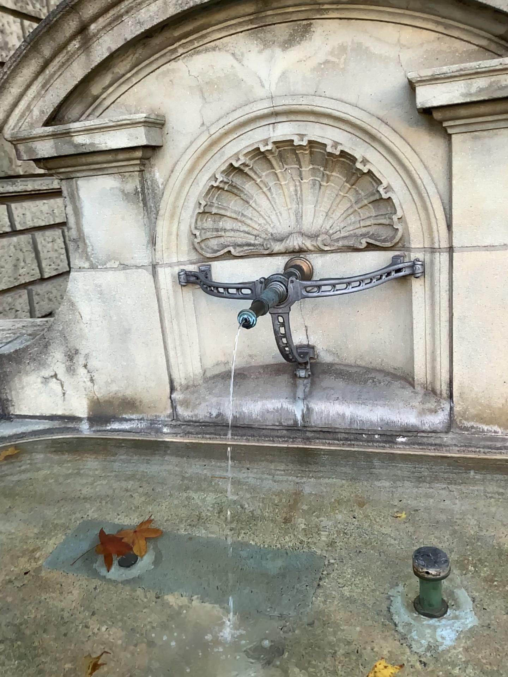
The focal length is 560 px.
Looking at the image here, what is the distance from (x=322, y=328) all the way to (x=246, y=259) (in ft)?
1.12

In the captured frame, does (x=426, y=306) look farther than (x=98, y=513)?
No

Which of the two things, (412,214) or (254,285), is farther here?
(254,285)

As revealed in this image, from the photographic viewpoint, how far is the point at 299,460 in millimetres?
1898

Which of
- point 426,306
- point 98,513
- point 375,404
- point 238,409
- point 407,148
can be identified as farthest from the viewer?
point 98,513

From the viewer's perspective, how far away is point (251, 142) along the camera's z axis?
64.9 inches

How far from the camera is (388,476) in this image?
1783mm

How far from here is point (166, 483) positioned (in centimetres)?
202

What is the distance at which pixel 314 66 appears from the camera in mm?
1533

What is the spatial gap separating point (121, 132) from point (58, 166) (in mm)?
261

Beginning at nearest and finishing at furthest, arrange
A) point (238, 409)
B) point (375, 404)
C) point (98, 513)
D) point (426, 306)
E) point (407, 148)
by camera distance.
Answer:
point (407, 148) < point (426, 306) < point (375, 404) < point (238, 409) < point (98, 513)

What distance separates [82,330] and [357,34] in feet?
4.18

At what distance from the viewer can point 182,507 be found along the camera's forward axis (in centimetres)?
194

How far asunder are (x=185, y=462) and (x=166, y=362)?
374 mm

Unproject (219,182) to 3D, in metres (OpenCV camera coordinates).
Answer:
(-0.10, -0.46, 1.75)

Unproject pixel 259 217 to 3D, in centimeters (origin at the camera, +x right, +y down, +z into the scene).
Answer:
(2, -37, 182)

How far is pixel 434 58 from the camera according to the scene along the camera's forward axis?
4.72 ft

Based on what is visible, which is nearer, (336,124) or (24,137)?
(336,124)

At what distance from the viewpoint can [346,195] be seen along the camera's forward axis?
66.6 inches

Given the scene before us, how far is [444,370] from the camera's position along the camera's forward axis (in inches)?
65.3

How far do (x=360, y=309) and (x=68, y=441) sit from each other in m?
1.20

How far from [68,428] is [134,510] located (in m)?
0.39

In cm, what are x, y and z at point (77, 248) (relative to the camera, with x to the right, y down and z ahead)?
(-59, -28, 189)
